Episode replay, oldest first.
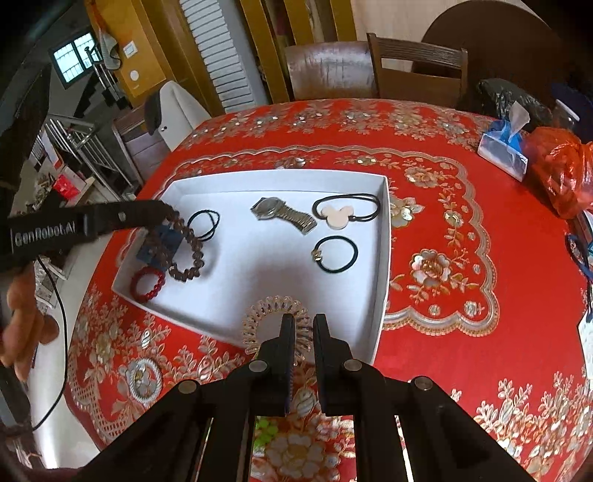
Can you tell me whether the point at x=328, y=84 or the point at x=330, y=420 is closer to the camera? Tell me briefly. The point at x=330, y=420, it seems.
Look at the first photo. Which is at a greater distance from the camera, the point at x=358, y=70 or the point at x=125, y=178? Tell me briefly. The point at x=125, y=178 sits farther back.
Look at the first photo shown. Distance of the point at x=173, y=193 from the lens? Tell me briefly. Close to 0.337 metres.
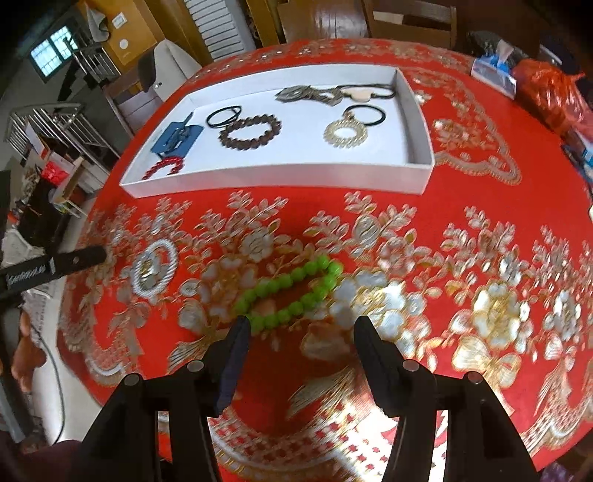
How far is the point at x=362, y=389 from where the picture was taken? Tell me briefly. Close to 0.122 metres.
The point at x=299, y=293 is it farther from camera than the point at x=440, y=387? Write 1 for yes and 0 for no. 1
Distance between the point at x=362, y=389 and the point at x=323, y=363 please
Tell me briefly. Somewhere around 0.030 metres.
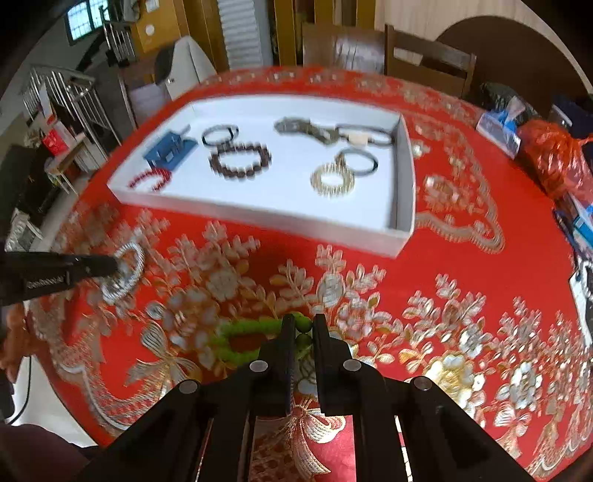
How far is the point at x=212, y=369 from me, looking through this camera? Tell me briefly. 0.141 metres or so.
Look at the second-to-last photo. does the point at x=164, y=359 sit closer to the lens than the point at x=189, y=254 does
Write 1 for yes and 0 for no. 1
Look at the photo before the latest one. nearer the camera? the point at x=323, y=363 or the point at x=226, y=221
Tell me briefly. The point at x=323, y=363, I think.
